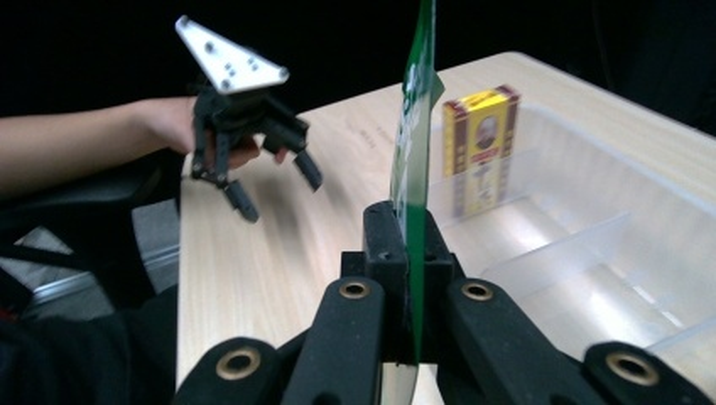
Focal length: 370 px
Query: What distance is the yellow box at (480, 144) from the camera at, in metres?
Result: 0.319 m
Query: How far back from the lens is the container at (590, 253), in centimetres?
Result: 29.4 cm
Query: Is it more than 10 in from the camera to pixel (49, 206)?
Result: yes
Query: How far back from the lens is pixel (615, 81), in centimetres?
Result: 131.7 cm
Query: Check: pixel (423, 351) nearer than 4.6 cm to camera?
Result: no
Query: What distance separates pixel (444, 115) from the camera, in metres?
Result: 0.309 m
